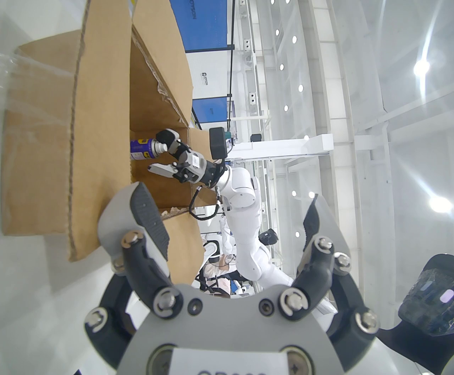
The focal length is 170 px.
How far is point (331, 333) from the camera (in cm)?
6.4
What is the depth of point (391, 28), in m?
3.004
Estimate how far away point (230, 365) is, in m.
0.043
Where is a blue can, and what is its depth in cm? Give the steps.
Location: (141, 150)
Endpoints: (148, 139), (149, 158)
Span in pixels = √((149 - 148)² + (158 - 139)²) = 19 px
True span ≈ 4.4 cm
Distance = focal length × true span / span in pixels = 170 × 4.4 / 19 = 39.4 cm
